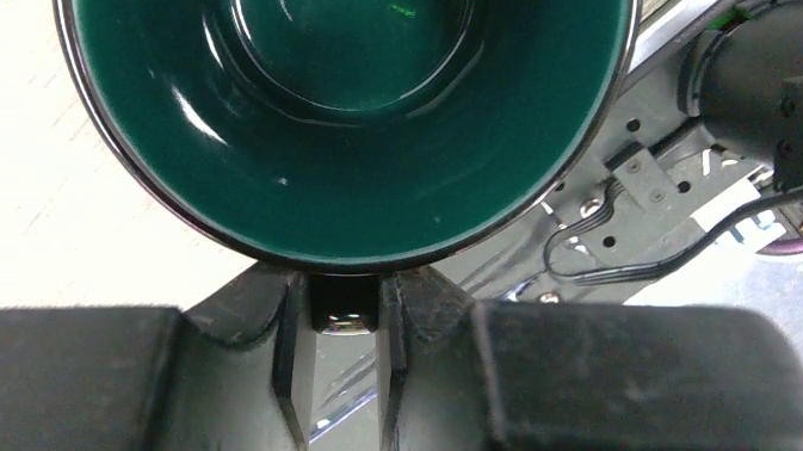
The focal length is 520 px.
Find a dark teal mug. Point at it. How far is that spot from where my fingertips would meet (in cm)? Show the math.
Where the fingertips would meet: at (343, 230), depth ≈ 14.9 cm
Dark teal mug: at (346, 38), depth ≈ 15.4 cm
Forward = object depth - fingertip depth = 15.4 - 14.9 = 0.5 cm
Right of the fingertips ≈ 0.1 cm
Down from the fingertips ≈ -5.6 cm
Total distance = sqrt(forward^2 + right^2 + down^2) = sqrt(0.5^2 + 0.1^2 + (-5.6)^2) = 5.6 cm
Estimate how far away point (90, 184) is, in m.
0.247
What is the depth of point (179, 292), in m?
0.268
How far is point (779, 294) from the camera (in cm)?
26.2
